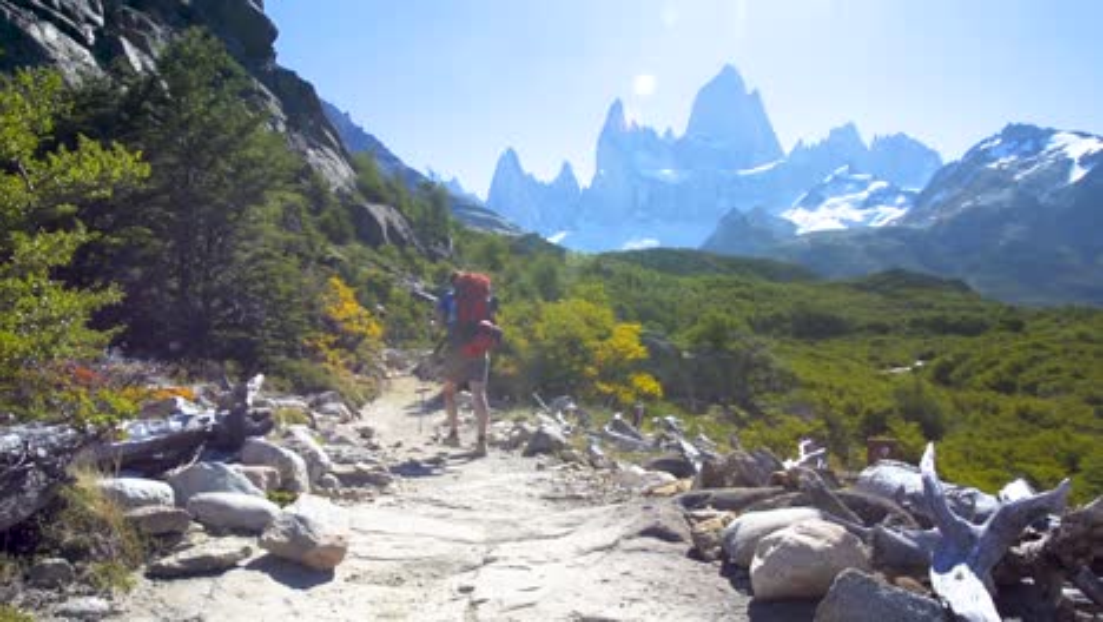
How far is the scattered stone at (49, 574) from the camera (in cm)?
469.9
